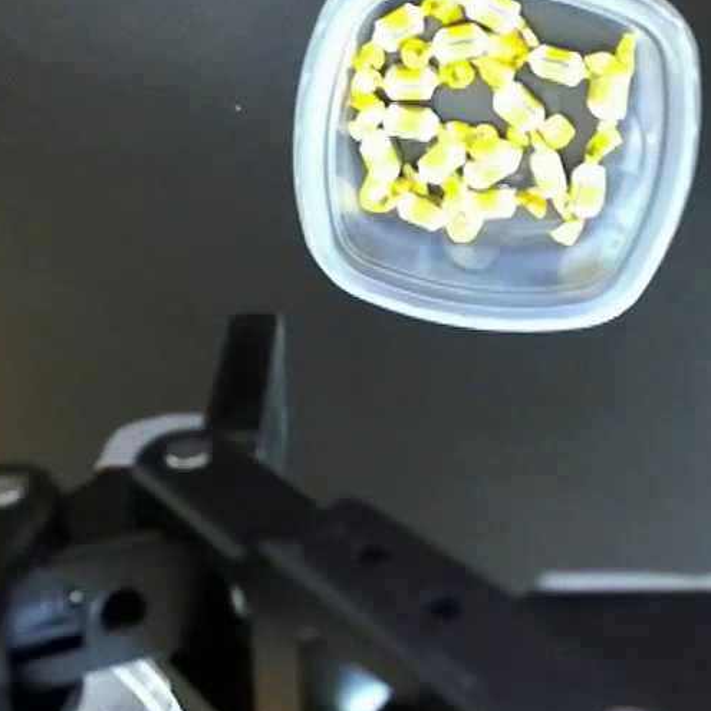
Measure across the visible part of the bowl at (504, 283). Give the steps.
True size ~ 19.5 cm
Edge pixels: (295, 115), (694, 164)
Size in pixels = sqrt((694 - 295)**2 + (164 - 115)**2) = 402 px
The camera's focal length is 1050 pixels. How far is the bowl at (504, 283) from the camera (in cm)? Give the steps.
Distance from the camera = focal length * true size / size in pixels = 1050 * 19.5 / 402 = 50.9 cm
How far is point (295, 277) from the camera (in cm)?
58.0
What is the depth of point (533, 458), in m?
0.609
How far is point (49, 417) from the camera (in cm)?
64.3
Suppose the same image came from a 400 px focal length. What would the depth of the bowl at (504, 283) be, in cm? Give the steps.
Distance from the camera = focal length * true size / size in pixels = 400 * 19.5 / 402 = 19.4 cm
